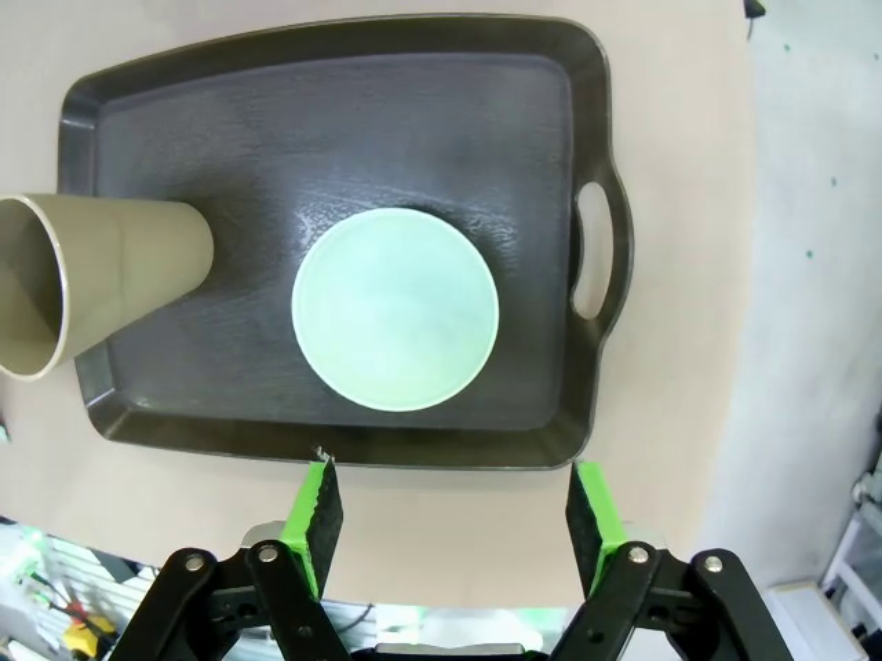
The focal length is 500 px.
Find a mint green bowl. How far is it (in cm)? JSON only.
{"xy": [393, 296], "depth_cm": 28.2}
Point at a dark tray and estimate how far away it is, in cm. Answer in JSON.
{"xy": [470, 120], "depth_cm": 28.8}
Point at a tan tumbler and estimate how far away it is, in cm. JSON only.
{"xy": [90, 265], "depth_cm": 17.6}
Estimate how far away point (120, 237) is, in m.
0.20
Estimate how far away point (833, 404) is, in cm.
124.9
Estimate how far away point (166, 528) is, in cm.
39.1
